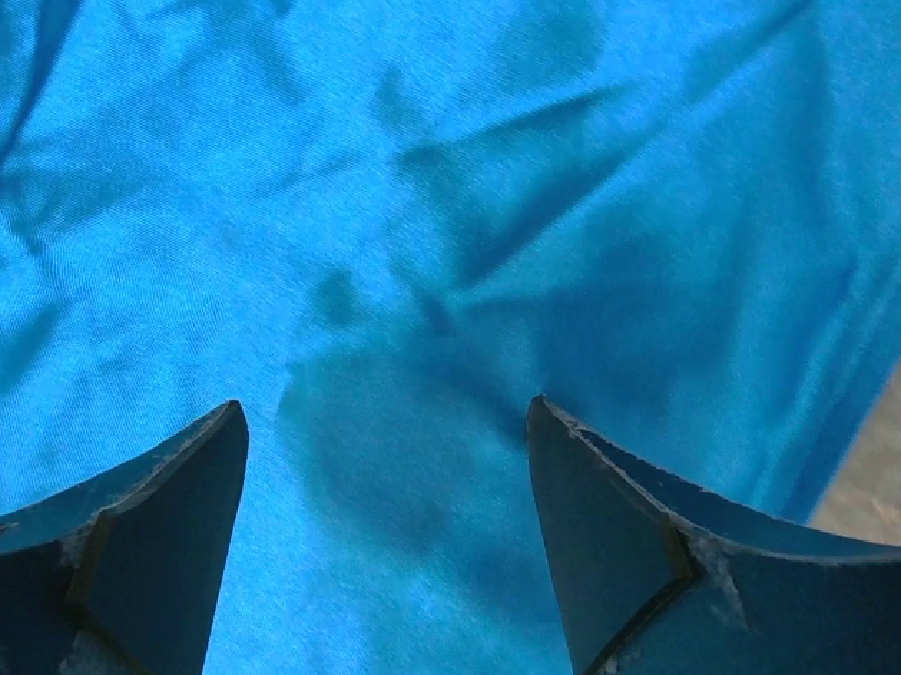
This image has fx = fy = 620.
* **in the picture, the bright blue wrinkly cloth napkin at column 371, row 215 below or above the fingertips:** Above
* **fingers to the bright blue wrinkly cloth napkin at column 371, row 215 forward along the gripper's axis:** 43 millimetres
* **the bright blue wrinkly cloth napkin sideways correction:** Left 4 millimetres
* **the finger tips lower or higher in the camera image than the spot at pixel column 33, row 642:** Higher
